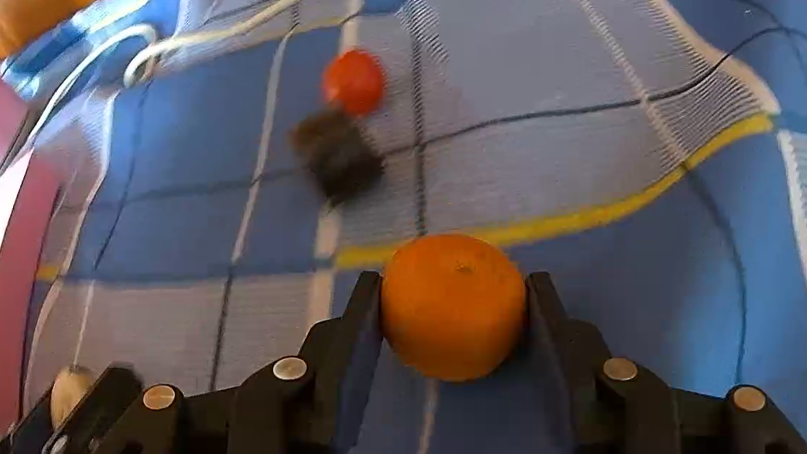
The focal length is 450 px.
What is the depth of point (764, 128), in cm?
12.2
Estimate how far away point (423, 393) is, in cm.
11.6
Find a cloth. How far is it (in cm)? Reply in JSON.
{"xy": [759, 134], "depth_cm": 12.3}
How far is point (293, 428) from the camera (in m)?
0.064
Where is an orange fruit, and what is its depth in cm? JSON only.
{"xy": [452, 291], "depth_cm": 9.6}
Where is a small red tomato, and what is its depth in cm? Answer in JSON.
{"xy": [351, 81], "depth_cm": 18.5}
